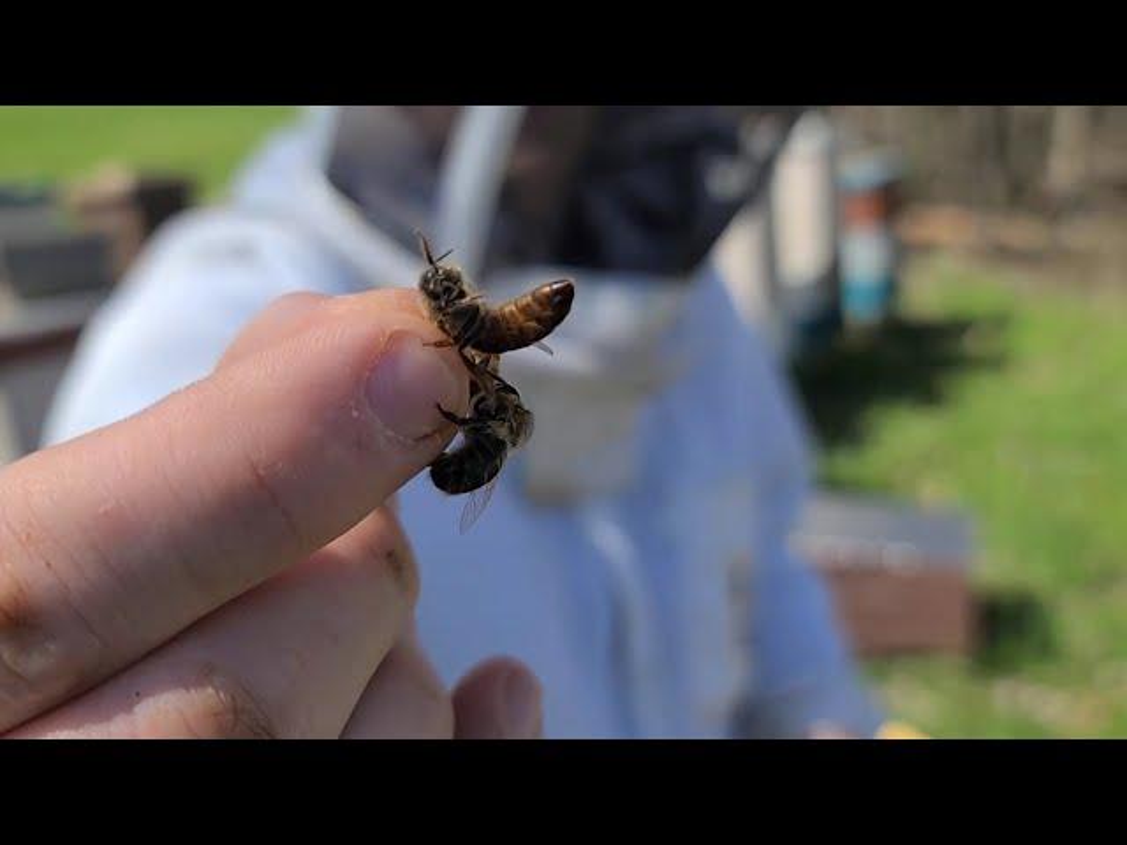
The distance between the lens and the beekeeper at (610, 404) is 1258 millimetres.
The distance between the lens and the beekeeper's veil is 1347 millimetres.
The distance between the lens and the surface at (208, 590) is 705 millimetres.
The distance between the lens and the surface at (458, 608) is 1031 millimetres.
The distance between the lens and the surface at (518, 333) is 854 millimetres.
The distance between the lens and the surface at (618, 314) is 1221 millimetres.
The actual distance between the beekeeper at (610, 404) and the beekeeper's veil at (557, 229) is close to 173 millimetres.
